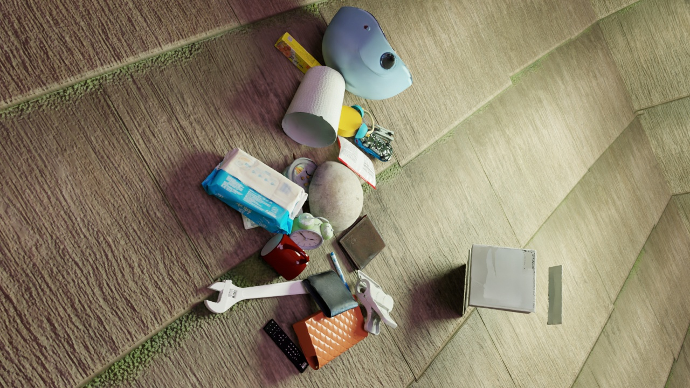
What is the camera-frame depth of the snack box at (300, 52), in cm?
124.9
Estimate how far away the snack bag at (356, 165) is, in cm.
126.1
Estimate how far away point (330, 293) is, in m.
1.119
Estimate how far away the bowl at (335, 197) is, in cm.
118.0
